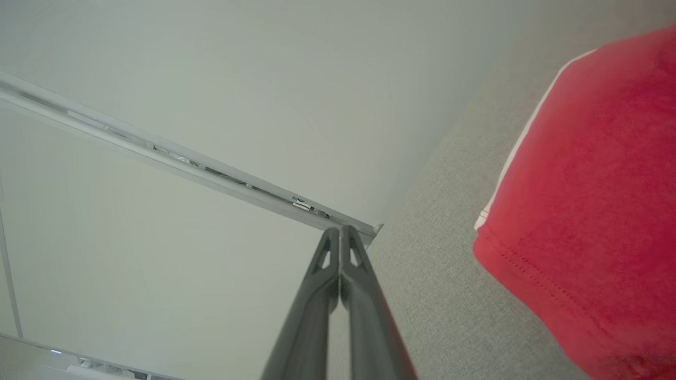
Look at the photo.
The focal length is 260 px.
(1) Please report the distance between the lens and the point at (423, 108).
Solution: About 613 mm
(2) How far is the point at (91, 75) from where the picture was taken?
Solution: About 548 mm
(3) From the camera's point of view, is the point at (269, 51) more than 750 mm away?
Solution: No
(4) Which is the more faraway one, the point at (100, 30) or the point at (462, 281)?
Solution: The point at (100, 30)
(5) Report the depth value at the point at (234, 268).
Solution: About 817 mm
